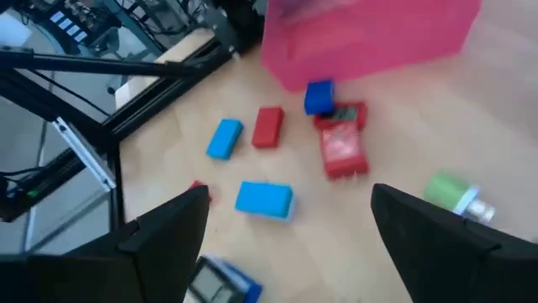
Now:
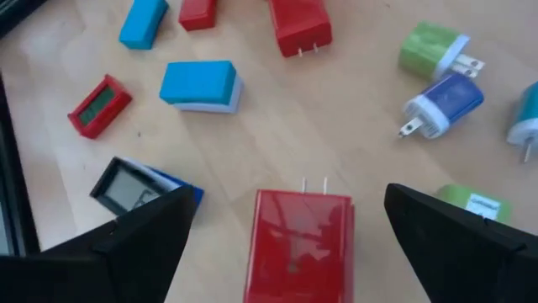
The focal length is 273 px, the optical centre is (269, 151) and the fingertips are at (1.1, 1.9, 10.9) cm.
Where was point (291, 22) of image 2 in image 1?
[336, 158]
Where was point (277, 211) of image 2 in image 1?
out of view
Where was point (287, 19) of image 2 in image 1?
[333, 156]
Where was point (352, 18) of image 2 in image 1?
[386, 153]
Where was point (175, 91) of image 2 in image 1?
[246, 205]
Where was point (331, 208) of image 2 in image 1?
out of view
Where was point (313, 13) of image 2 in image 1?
[354, 153]
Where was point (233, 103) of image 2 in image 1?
[289, 216]
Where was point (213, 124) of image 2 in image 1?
[274, 228]
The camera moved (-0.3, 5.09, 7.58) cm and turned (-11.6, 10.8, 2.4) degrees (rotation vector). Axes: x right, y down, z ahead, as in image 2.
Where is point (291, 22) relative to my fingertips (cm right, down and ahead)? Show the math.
Same point in image 1: (336, 158)
Lens distortion: small
Without the rotation = (336, 158) rotated by (11.6, -10.8, -2.4) degrees = (283, 101)
Shift in y = 101 − 22 = 79 px
Pixels from centre = 101 − 151 = -50 px
Depth = (focal length × move down − pixels from centre × move ahead) / shift = (273 × 5.09 − (-50) × 7.58) / 79 = (1389.57 − (-379)) / 79 = 1768.57 / 79 = 22.4 cm
Right of the camera = (x − centre x) × depth / focal length = (291 − 269) × 22.4 / 273 = 1.8 cm
Down from the camera = (y − centre y) × depth / focal length = (22 − 151) × 22.4 / 273 = -10.6 cm
From the fingertips = (right, down, depth) − fingertips = (1.8, -10.6, 22.4) − (1.1, 1.9, 10.9) = (0.7, -12.5, 11.5) cm
Between the fingers? no
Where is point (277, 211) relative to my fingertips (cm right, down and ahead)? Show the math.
Same point in image 1: out of view, so can't triangulate
Depth ≈ 12.4 cm
Right of the camera = (x − centre x) × depth / focal length = (277 − 269) × 12.4 / 273 = 0.4 cm
Down from the camera = (y − centre y) × depth / focal length = (211 − 151) × 12.4 / 273 = 2.7 cm
From the fingertips = (right, down, depth) − fingertips = (0.4, 2.7, 12.4) − (1.1, 1.9, 10.9) = (-0.7, 0.8, 1.5) cm
Between the fingers? maybe
